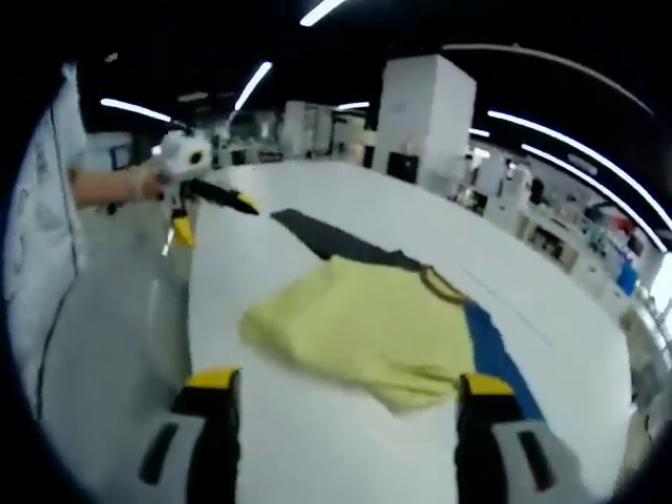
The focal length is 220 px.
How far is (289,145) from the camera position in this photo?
17.208 ft

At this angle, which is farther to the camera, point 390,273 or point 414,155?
point 414,155

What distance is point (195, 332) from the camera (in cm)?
25.8

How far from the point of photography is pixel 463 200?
10.246ft

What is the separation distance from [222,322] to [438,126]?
122.15 inches

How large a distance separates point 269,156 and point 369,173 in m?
4.634

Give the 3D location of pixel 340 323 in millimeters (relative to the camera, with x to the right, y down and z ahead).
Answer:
(-6, 70, 289)

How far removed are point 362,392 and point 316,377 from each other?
58mm

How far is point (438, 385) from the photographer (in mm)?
233

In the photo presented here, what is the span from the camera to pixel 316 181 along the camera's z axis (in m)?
1.056

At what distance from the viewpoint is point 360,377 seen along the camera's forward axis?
231mm

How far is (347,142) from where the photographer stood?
17.405 feet

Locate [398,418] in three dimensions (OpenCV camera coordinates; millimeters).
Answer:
(60, 166, 205)

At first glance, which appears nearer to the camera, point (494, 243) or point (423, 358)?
point (423, 358)

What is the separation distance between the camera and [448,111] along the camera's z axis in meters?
2.150

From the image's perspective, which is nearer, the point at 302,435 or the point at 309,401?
the point at 302,435

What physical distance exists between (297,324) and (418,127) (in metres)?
2.984

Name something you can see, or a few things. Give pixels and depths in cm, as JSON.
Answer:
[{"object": "white pillar", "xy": [425, 111], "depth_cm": 212.0}]
